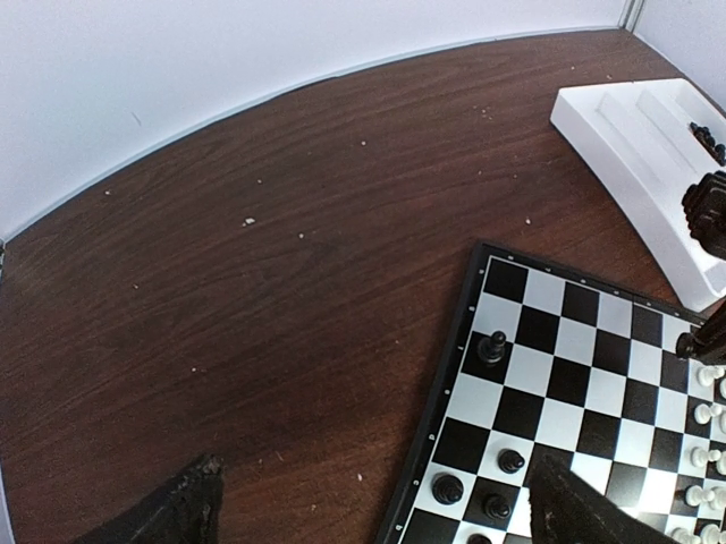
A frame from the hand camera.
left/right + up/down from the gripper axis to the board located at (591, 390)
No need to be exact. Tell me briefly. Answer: Move the gripper 153 millimeters right and 79 millimeters down.
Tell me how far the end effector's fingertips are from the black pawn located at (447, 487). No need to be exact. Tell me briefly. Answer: Approximately 148 millimeters.
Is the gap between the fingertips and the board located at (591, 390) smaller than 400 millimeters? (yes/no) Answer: Yes.
